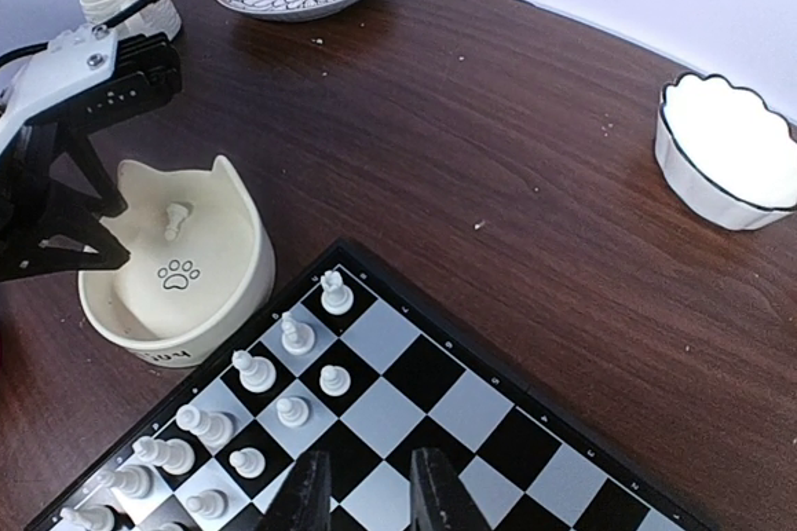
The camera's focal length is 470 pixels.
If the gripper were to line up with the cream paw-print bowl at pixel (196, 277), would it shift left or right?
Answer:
left
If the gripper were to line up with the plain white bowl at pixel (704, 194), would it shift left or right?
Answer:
right
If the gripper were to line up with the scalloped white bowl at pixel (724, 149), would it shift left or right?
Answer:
right
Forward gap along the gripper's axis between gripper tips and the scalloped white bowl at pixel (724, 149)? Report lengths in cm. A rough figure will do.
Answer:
approx. 24 centimeters
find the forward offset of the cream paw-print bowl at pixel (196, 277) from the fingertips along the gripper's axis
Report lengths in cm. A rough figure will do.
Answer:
approx. 18 centimeters
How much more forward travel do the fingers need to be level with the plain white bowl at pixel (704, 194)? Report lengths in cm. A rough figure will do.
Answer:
approx. 18 centimeters
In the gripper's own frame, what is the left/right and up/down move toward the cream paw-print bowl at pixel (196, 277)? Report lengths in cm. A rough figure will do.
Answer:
left: 11 centimeters, then down: 6 centimeters
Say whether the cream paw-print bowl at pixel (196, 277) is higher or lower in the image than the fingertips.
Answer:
higher
